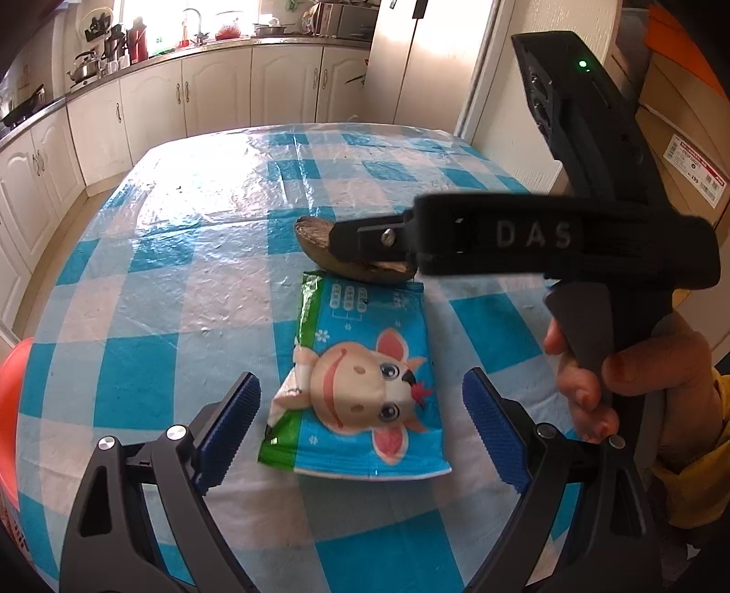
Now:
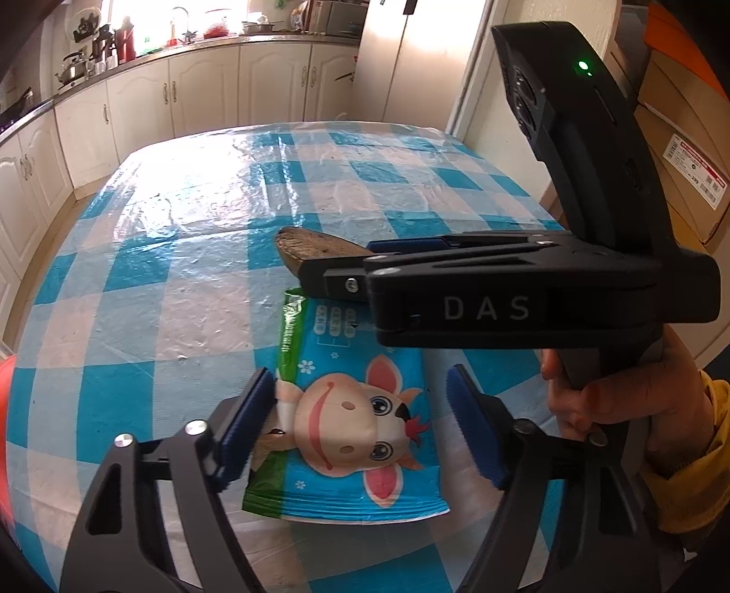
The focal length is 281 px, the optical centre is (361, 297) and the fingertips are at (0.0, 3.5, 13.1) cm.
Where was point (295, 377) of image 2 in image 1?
[312, 343]
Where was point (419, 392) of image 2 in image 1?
[424, 361]
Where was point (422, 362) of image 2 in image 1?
[427, 337]
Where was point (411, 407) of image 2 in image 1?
[416, 373]
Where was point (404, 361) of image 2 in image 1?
[410, 334]
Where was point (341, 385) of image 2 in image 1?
[353, 352]
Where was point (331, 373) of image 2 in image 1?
[344, 342]
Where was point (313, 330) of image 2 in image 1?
[328, 305]
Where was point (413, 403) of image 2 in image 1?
[418, 370]
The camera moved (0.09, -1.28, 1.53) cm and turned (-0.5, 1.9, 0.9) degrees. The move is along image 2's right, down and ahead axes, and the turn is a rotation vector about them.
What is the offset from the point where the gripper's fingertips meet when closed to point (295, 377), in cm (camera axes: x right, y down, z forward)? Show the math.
Match in image 1: (312, 343)
Lens distortion: too large to triangulate
Depth by eye: about 11.3 cm
Right of the camera: about -2.8 cm
Down from the camera: about 3.4 cm
From the fingertips = (right, down, depth) - fingertips = (-2.8, 3.4, 11.3) - (0.0, 3.5, 13.1) = (-2.8, -0.1, -1.8) cm
Between the fingers? maybe
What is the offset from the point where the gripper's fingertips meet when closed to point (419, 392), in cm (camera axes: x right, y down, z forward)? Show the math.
Match in image 1: (424, 361)
Lens distortion: too large to triangulate
Depth by eye: about 11.8 cm
Right of the camera: about 2.6 cm
Down from the camera: about 4.2 cm
From the fingertips = (right, down, depth) - fingertips = (2.6, 4.2, 11.8) - (0.0, 3.5, 13.1) = (2.6, 0.7, -1.3) cm
Between the fingers? maybe
